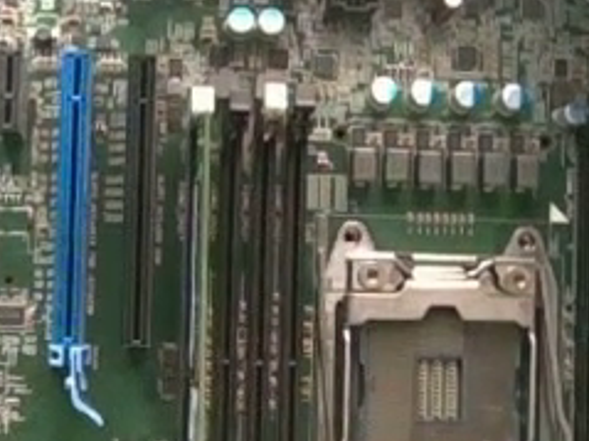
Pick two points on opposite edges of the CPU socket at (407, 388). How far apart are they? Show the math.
Actual span ≈ 6.8 cm
Edge pixels: (321, 388), (538, 388)
Apparent span = 538 - 321 = 217 px
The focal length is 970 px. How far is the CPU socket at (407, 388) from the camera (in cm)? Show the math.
Distance from the camera = focal length · actual span / apparent span = 970 · 6.8 / 217 = 30.4 cm
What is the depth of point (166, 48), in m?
0.308
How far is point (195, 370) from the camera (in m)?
0.281
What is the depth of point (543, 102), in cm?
31.1
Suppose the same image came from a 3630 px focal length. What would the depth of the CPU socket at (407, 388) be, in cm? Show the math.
Distance from the camera = focal length · actual span / apparent span = 3630 · 6.8 / 217 = 113.8 cm
